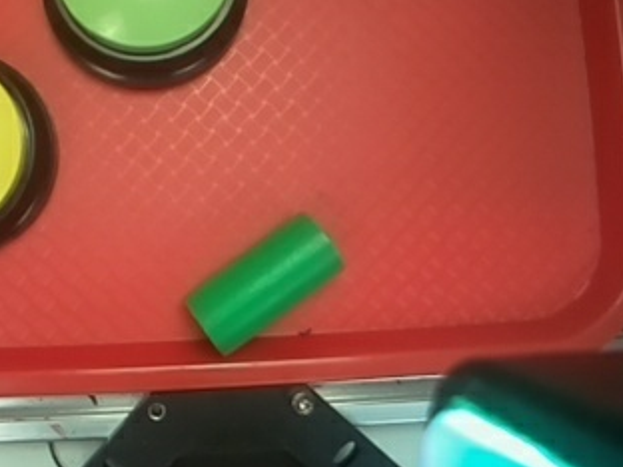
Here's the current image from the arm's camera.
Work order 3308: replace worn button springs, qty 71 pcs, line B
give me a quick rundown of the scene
A red tray with a textured surface fills most of the view, holding a green cylinder lying on its side. Two round buttons with black bases, one light green and one yellow, are partly in view at the upper left. Black hardware with screws and a dark object with a teal glow show along the bottom edge.
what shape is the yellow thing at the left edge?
Round, like a disc
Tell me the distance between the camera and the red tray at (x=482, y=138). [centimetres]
30.4
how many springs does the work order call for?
It calls for 71 pcs.
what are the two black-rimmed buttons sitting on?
The black-rimmed buttons are on the red tray.
